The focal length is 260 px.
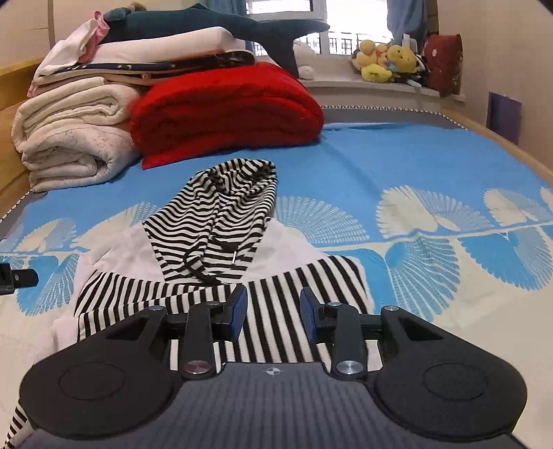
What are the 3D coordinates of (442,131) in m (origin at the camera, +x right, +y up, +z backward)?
(0.675, 0.403, -0.832)

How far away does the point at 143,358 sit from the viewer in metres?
0.056

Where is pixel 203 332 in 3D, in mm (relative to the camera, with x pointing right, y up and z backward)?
(-22, -31, -74)

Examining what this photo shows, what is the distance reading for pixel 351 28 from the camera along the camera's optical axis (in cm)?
149.7

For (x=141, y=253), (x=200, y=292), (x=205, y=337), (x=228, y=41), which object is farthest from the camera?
(x=228, y=41)

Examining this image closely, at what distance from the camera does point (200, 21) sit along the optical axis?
632 mm

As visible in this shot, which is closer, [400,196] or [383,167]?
[400,196]

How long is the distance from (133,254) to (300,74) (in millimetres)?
1100

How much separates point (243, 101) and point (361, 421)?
0.704m

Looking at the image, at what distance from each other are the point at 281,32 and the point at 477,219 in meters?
0.780

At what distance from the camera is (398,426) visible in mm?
36

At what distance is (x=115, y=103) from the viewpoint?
626 millimetres

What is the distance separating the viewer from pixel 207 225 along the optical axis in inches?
16.70

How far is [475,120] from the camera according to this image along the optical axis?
1002 mm

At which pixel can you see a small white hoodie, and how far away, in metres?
[214,255], 0.379 metres

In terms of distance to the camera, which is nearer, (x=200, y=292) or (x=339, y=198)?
(x=200, y=292)

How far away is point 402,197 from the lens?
0.479 metres

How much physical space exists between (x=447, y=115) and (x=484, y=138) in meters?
0.335

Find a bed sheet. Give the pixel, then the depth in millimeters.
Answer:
(397, 166), 592 millimeters
